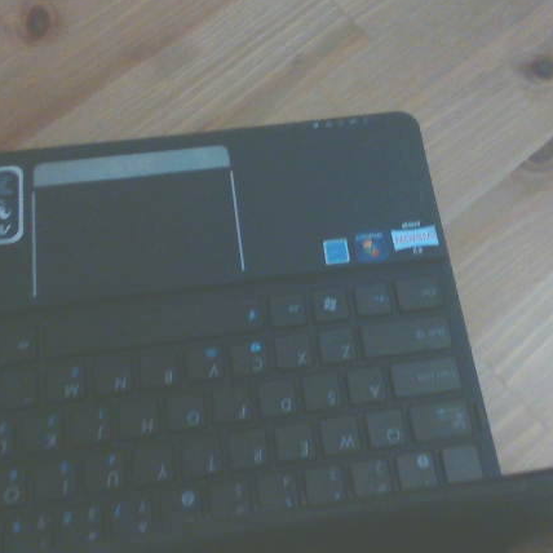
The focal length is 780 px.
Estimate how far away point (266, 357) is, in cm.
31.7
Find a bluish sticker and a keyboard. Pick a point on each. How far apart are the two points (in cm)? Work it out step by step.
Bluish sticker: pixel (371, 243), depth ≈ 33.7 cm
Keyboard: pixel (155, 420), depth ≈ 30.6 cm
Gap across the image ≈ 11.2 cm
Depth gap = 33.7 − 30.6 = 3.1 cm
Total distance = √(gap across the image² + depth gap²) = √(11.2² + 3.1²) = 11.6 cm
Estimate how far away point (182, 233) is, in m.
0.334
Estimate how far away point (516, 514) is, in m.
0.301
